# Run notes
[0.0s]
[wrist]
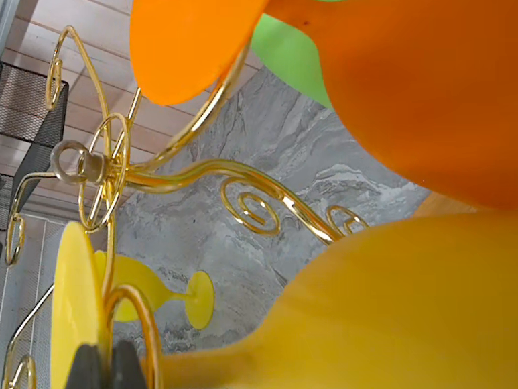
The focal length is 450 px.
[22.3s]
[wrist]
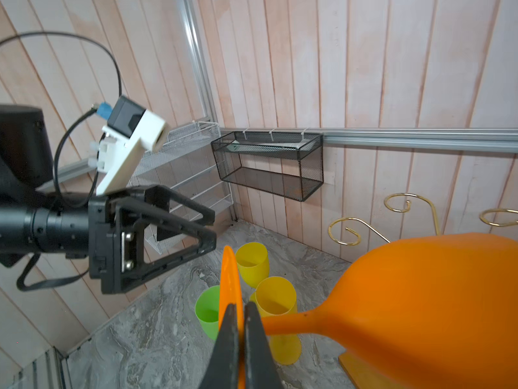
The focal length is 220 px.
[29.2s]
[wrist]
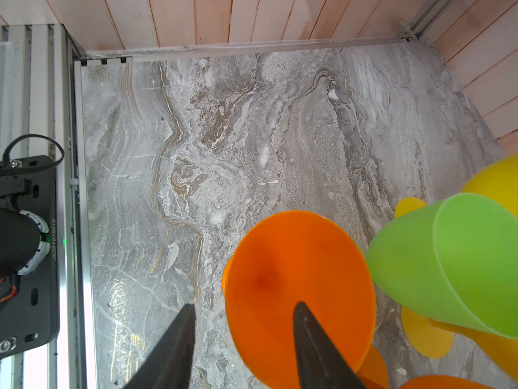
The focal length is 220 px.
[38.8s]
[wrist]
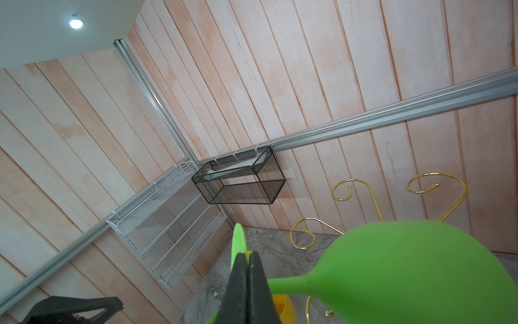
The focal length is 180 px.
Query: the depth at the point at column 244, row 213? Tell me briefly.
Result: 915 mm.
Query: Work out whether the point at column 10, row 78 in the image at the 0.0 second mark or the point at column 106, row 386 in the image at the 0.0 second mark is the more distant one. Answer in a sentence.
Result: It's the point at column 10, row 78 in the image at the 0.0 second mark.
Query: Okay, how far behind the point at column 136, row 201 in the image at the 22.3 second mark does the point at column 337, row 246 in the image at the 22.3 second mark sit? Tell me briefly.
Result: 580 mm farther.
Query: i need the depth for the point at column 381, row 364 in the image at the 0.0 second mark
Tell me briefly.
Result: About 139 mm.
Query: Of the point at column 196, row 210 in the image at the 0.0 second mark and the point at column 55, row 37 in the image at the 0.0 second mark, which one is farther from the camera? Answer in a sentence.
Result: I'd go with the point at column 196, row 210 in the image at the 0.0 second mark.
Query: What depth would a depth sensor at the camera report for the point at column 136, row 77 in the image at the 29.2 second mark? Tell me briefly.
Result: It's roughly 320 mm from the lens.
